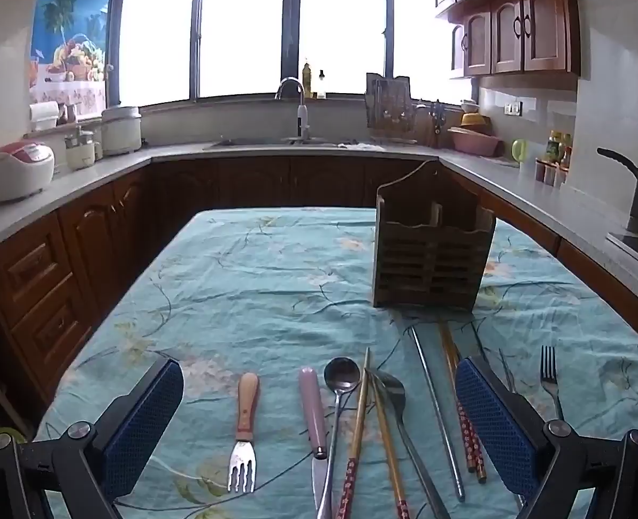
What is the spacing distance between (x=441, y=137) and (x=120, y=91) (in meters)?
1.97

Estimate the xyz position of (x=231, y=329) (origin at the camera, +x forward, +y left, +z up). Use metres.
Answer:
(0.384, 0.101, -0.081)

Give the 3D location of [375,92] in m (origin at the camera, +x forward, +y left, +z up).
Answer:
(1.740, -0.312, 0.929)

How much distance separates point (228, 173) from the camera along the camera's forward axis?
1.44m

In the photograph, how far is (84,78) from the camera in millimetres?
1378

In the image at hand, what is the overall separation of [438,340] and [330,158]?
1.15 m

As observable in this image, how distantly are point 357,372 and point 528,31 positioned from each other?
1598 millimetres

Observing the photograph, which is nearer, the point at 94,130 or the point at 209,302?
the point at 209,302

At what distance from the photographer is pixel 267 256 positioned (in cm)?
56.1

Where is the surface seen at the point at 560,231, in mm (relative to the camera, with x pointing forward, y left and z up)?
(717, -616, 77)

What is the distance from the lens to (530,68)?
1.11 meters

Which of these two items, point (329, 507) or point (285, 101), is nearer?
point (329, 507)

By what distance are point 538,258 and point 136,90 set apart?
2421 millimetres

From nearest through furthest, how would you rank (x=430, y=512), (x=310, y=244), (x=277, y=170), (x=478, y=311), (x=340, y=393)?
(x=430, y=512), (x=340, y=393), (x=478, y=311), (x=310, y=244), (x=277, y=170)

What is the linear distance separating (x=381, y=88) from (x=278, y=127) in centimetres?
63.2

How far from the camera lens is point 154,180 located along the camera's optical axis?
1458 mm

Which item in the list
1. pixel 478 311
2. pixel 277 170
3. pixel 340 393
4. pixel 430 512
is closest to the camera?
pixel 430 512

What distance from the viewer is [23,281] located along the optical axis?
658 mm

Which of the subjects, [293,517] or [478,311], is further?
[478,311]

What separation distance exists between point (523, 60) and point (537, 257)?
3.966ft

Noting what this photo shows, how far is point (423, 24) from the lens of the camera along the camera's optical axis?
1.64 m

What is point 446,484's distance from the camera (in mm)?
196

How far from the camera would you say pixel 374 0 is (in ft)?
5.27
